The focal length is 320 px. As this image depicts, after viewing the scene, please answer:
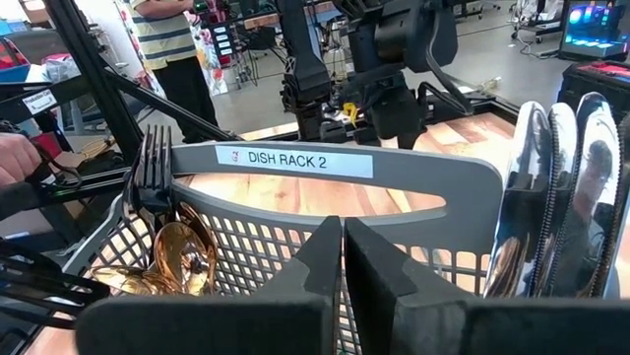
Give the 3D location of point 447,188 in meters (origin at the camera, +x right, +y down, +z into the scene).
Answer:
(0.058, 0.006, 0.140)

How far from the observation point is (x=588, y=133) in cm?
11.5

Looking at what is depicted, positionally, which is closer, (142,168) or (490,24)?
(142,168)

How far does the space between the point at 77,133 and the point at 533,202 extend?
278.2cm

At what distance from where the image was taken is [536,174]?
0.12 meters

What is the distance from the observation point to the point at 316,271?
6.7cm

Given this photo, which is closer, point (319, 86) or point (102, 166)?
point (319, 86)

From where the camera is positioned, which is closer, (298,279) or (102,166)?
(298,279)

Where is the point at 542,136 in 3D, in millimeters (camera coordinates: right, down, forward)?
(88, -15, 122)

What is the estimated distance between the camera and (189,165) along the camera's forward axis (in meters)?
0.21

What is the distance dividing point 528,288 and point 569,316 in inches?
4.69

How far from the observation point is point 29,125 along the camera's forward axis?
153.1cm

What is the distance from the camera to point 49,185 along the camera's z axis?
69.0 centimetres

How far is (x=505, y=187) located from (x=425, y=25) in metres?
0.24

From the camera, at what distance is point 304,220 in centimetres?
18.7

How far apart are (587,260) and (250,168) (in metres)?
0.16

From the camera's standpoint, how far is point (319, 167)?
162 mm

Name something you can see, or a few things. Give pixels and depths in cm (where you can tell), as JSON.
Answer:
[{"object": "person", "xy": [173, 39]}, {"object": "labelled handle", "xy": [294, 157], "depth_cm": 16.8}]
